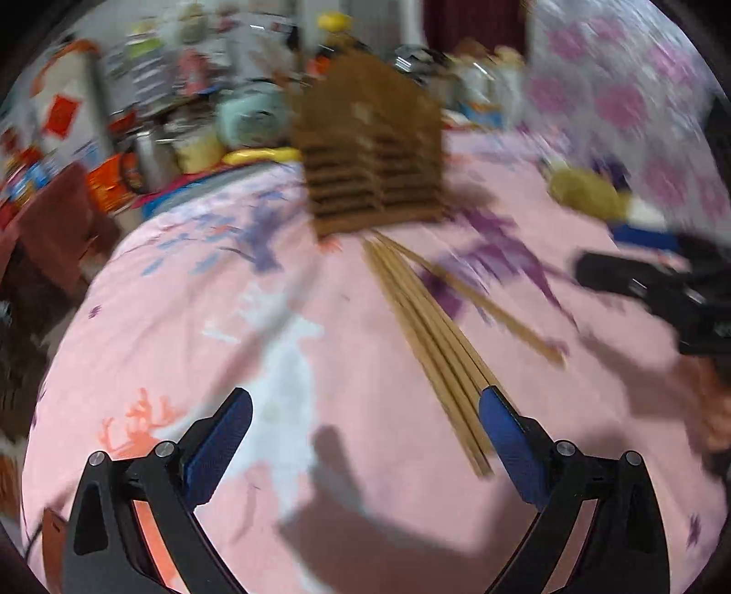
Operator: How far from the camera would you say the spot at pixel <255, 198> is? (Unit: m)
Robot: 0.400 m
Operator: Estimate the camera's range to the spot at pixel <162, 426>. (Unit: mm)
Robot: 143 mm
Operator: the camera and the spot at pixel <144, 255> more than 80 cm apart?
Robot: No
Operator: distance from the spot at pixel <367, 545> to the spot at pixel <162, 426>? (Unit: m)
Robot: 0.151 m
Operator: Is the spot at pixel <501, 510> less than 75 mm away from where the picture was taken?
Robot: No
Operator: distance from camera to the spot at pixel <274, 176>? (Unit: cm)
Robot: 45.4 cm
